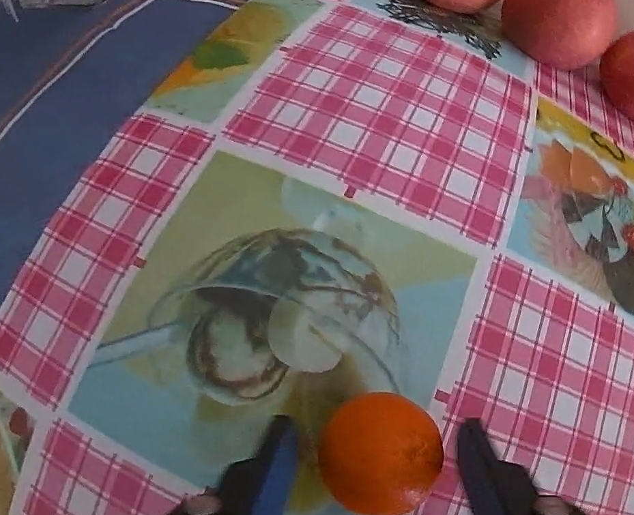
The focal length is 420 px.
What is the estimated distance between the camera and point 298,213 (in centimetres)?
15.9

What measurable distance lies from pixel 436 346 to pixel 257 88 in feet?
0.457

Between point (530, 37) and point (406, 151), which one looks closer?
point (406, 151)

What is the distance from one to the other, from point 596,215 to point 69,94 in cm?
27.6

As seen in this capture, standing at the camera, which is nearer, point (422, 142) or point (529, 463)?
point (529, 463)

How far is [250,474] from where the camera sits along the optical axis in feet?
0.274

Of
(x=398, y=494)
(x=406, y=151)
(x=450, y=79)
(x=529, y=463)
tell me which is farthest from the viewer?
(x=450, y=79)

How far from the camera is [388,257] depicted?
0.504 ft

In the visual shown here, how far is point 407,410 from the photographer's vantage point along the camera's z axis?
0.350ft

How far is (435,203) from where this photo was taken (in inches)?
6.47

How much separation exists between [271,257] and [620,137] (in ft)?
0.759

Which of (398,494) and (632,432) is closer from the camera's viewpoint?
(398,494)

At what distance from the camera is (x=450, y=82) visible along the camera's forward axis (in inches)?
7.80

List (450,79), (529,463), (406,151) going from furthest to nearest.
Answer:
(450,79) > (406,151) > (529,463)

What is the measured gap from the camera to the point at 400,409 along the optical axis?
0.106 meters

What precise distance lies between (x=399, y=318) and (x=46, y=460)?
5.45 inches

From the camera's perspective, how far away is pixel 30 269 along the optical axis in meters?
0.142

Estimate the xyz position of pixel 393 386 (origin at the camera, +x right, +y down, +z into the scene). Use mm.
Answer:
(25, 43, 134)

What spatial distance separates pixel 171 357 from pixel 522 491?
11.3cm

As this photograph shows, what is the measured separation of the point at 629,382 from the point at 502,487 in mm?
116

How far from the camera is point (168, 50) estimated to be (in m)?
0.201

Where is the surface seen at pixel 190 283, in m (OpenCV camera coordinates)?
(-0.045, 0.008, 0.145)

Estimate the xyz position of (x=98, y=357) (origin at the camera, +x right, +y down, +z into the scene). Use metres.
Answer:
(-0.078, 0.032, 0.130)
